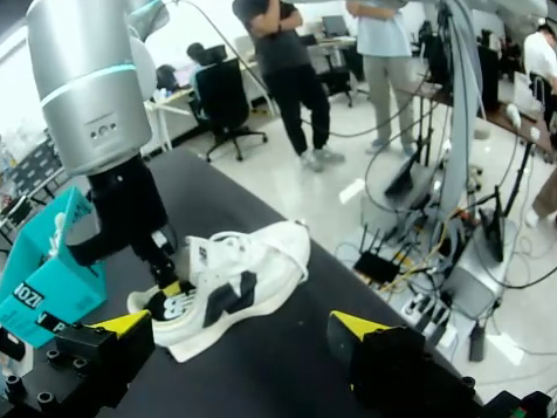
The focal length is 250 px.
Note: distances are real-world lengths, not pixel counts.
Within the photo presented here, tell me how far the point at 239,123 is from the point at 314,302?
7.055 feet

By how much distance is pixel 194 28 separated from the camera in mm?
2485

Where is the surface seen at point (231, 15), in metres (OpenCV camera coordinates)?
(-0.535, -2.729, 2.651)

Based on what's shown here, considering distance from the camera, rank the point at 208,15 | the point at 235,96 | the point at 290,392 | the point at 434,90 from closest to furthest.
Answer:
the point at 290,392 < the point at 434,90 < the point at 235,96 < the point at 208,15

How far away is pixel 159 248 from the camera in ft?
0.763

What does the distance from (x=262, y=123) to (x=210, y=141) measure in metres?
0.690

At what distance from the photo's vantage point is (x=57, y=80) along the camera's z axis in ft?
0.370

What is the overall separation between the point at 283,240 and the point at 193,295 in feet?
0.489

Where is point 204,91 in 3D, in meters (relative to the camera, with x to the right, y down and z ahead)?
(-0.603, -1.016, 1.886)

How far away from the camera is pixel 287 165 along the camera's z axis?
6.770ft

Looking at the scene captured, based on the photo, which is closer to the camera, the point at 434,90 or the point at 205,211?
the point at 205,211

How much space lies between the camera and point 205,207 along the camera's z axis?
575 millimetres

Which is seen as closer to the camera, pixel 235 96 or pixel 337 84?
pixel 235 96

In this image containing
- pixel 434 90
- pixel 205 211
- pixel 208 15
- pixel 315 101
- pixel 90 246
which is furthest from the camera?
pixel 208 15

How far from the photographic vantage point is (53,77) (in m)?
0.110

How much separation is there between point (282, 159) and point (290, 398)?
202.8 cm

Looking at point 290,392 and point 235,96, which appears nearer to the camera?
point 290,392

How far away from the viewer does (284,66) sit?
142.7 cm

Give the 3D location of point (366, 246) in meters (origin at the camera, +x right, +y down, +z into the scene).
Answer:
(0.437, 0.177, 1.152)

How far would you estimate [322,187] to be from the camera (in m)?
1.735

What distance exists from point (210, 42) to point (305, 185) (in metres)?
2.499

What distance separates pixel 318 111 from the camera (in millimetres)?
1739

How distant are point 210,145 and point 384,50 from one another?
214.8 cm
